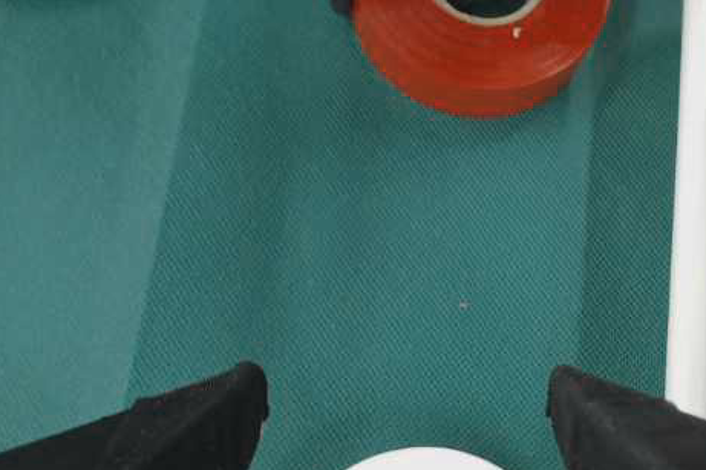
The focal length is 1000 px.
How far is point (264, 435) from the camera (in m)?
0.265
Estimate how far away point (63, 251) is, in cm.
27.0
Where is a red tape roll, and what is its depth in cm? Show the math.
Position in the image: (460, 65)
Edge pixels: (362, 45), (590, 45)
Size in the image = 590 - 362 = 228 px
True size ≈ 6.4 cm
Depth = focal length × true size / size in the image = 1000 × 6.4 / 228 = 28.1 cm
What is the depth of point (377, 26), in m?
0.272
